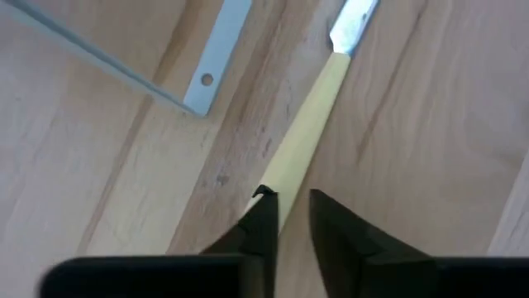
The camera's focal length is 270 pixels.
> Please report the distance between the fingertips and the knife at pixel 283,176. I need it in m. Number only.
0.014
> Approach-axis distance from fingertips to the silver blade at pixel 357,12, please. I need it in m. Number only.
0.047
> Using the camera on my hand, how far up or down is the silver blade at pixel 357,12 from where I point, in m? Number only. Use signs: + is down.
-0.075
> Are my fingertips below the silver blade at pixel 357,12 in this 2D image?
yes
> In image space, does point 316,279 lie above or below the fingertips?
below
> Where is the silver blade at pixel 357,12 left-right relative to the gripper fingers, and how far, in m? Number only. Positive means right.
0.033
